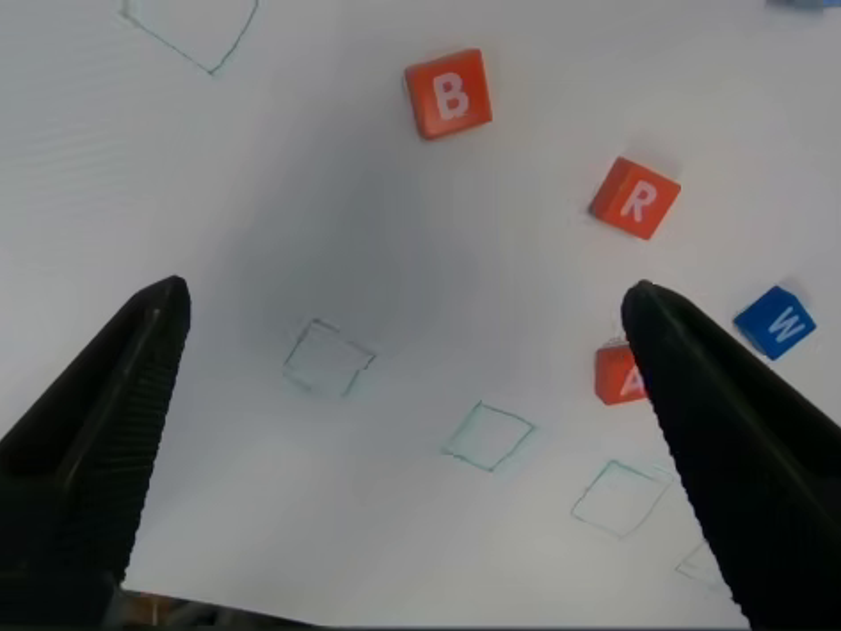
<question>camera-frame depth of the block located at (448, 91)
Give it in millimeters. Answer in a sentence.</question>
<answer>From where the picture was taken, the block located at (448, 91) is about 236 millimeters away.</answer>
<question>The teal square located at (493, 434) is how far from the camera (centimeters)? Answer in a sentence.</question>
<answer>The teal square located at (493, 434) sits 34.2 centimeters from the camera.</answer>
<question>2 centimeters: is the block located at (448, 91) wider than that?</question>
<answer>Yes</answer>
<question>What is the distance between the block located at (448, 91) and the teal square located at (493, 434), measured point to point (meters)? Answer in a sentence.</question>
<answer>The distance separating the block located at (448, 91) and the teal square located at (493, 434) is roughly 0.199 meters.</answer>
